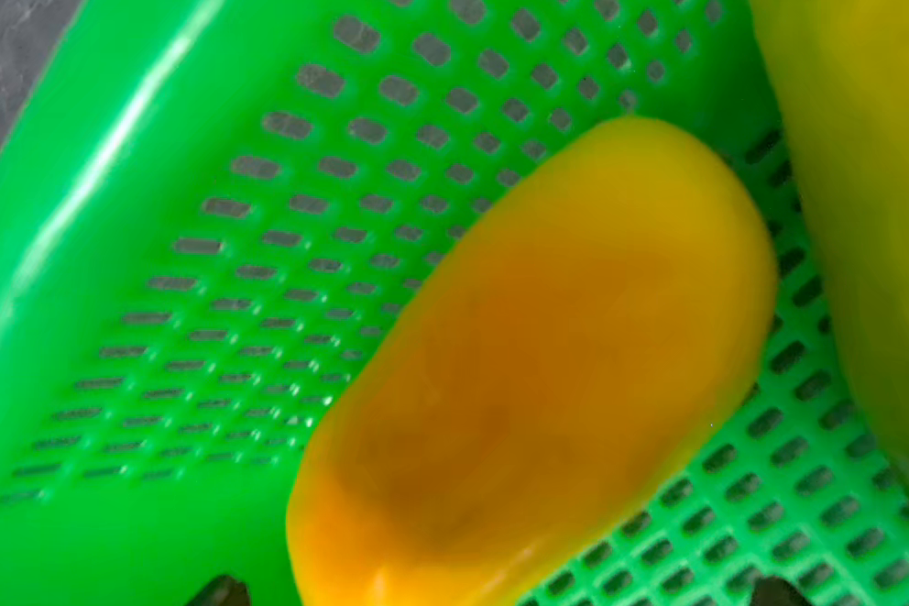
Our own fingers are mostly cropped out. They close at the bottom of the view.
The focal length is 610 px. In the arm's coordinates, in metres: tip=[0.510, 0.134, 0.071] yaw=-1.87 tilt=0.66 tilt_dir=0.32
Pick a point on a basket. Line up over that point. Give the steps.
Basket: pixel (41, 271)
Where the gripper would land: (512, 601)
Error right in the picture ≈ -0.048 m
Error up in the picture ≈ 0.046 m
Picture right, in the arm's axes = (cos(yaw), sin(yaw)) = (cos(-1.87), sin(-1.87)) = (-0.295, -0.956)
Picture up, in the arm's axes = (-sin(yaw), cos(yaw)) = (0.956, -0.295)
Move = error right × picture right + error up × picture up = -0.048 × (-0.295, -0.956) + 0.046 × (0.956, -0.295) = (0.058, 0.032) m
Target = tip + move = (0.510, 0.134) + (0.058, 0.032) = (0.568, 0.166) m
Length of the move = √(0.058² + 0.032²) = 0.066 m
Already lined up (within 0.02 m)? 0.066 ≥ 0.02, so no
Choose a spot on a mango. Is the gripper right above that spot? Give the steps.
Mango: pixel (518, 395)
Where the gripper would land: (512, 601)
Error right in the picture ≈ 0.003 m
Error up in the picture ≈ 0.030 m
Picture right, in the arm's axes = (cos(yaw), sin(yaw)) = (cos(-1.87), sin(-1.87)) = (-0.295, -0.956)
Picture up, in the arm's axes = (-sin(yaw), cos(yaw)) = (0.956, -0.295)
Move = error right × picture right + error up × picture up = 0.003 × (-0.295, -0.956) + 0.030 × (0.956, -0.295) = (0.028, -0.012) m
Target = tip + move = (0.510, 0.134) + (0.028, -0.012) = (0.538, 0.122) m
Length of the move = √(0.028² + (-0.012)²) = 0.030 m
Lined up (within 0.02 m)? 0.030 ≥ 0.02, so no
